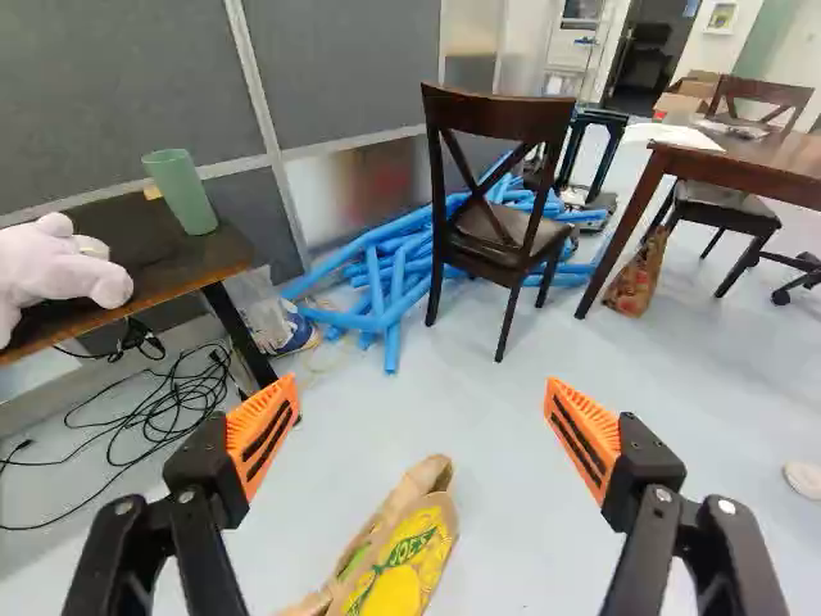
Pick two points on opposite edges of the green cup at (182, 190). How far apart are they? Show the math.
Actual size ≈ 8.3 cm
Endpoints: (165, 199), (201, 182)
Apparent size = √((201 - 165)² + (199 - 182)²) = 40 px
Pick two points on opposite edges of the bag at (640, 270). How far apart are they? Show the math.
Actual size ≈ 46.3 cm
Endpoints: (620, 311), (663, 225)
Apparent size = √((663 - 620)² + (311 - 225)²) = 96 px
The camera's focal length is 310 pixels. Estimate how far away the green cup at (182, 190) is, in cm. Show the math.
Distance = focal length · actual size / apparent size = 310 · 8.3 / 40 = 64.3 cm
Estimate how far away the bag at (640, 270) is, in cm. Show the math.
Distance = focal length · actual size / apparent size = 310 · 46.3 / 96 = 149.5 cm
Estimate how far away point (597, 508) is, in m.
0.894
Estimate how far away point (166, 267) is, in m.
0.628
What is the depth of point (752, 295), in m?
1.671
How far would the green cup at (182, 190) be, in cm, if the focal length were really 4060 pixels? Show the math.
Distance = focal length · actual size / apparent size = 4060 · 8.3 / 40 = 842.5 cm
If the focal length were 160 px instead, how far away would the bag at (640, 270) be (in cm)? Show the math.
Distance = focal length · actual size / apparent size = 160 · 46.3 / 96 = 77.2 cm
